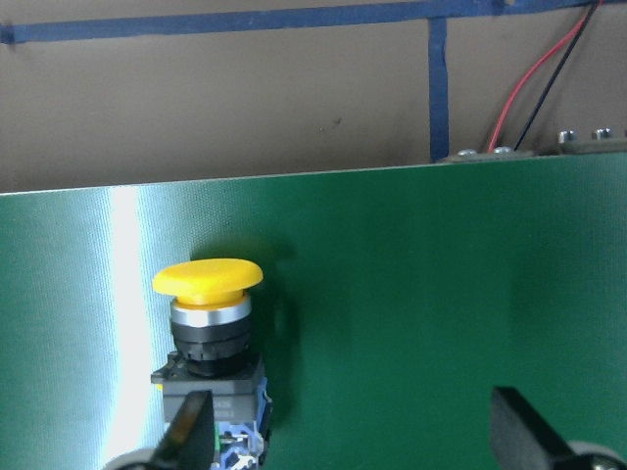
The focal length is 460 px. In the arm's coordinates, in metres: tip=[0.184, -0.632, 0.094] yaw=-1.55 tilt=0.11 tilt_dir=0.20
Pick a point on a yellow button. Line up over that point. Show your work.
Yellow button: pixel (203, 283)
Where the gripper would land: (345, 373)
Gap right in the picture ≈ -0.051 m
Gap up in the picture ≈ 0.041 m
Picture right, in the arm's axes = (cos(yaw), sin(yaw)) = (cos(-1.55), sin(-1.55)) = (0.021, -1.000)
Picture up, in the arm's axes = (-sin(yaw), cos(yaw)) = (1.000, 0.021)
Move = gap right * picture right + gap up * picture up = -0.051 * (0.021, -1.000) + 0.041 * (1.000, 0.021) = (0.040, 0.052) m
New position = tip + move = (0.184, -0.632) + (0.040, 0.052) = (0.224, -0.580) m
Distance to move = sqrt(0.040^2 + 0.052^2) = 0.066 m
Already lined up (within 0.02 m)? 0.066 >= 0.02, so no
